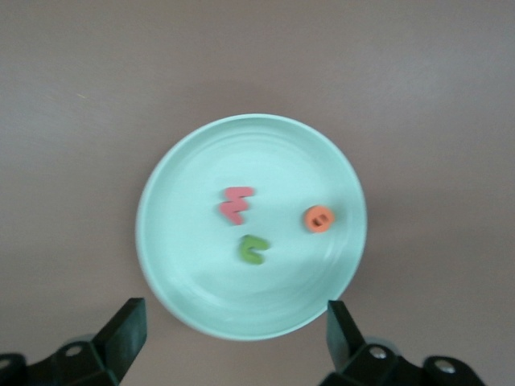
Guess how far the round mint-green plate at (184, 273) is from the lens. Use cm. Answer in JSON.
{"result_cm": 28.0}

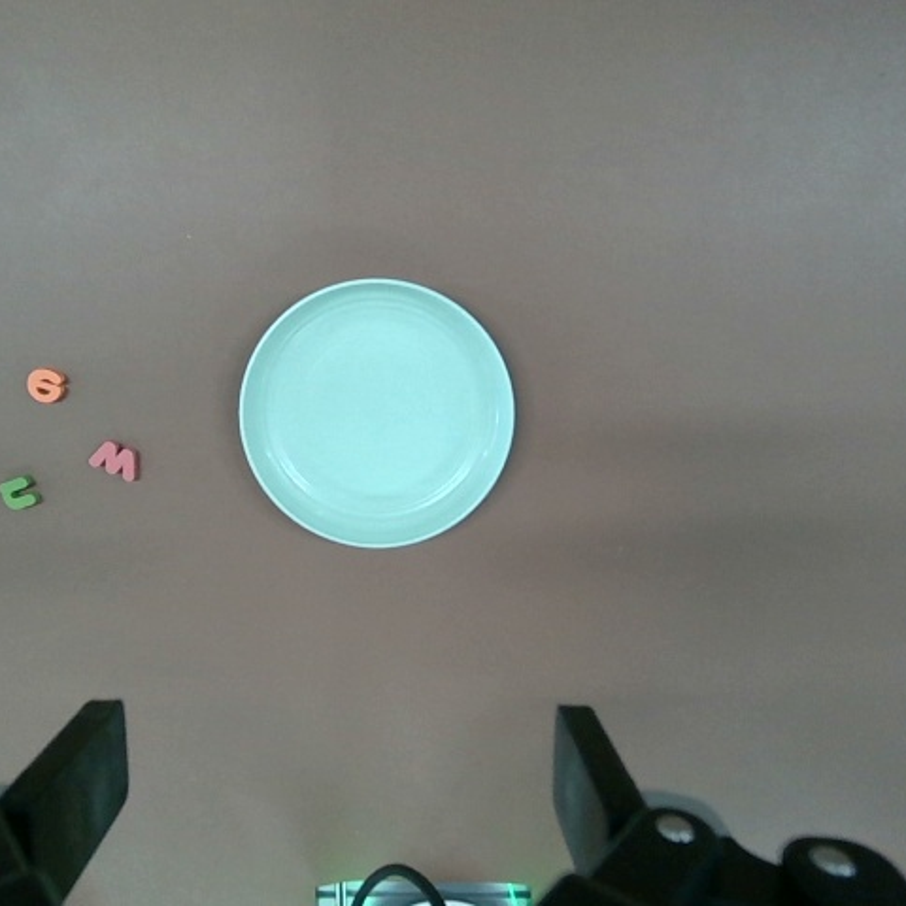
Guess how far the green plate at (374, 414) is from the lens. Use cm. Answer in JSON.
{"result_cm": 55.0}

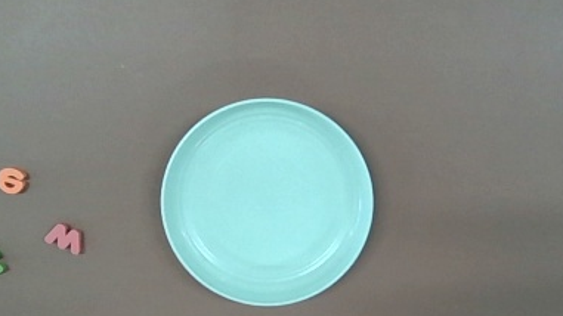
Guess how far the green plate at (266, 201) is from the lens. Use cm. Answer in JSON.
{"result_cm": 55.7}

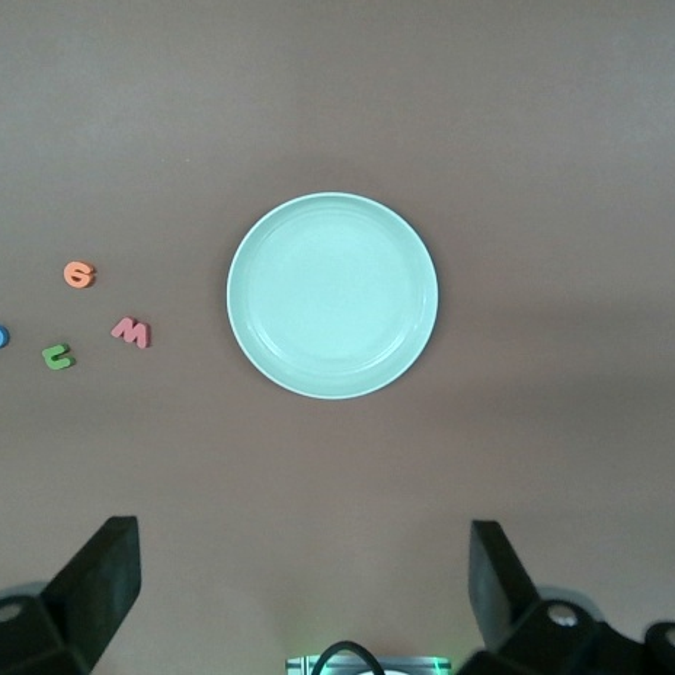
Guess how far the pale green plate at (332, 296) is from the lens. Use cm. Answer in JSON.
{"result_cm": 55.2}

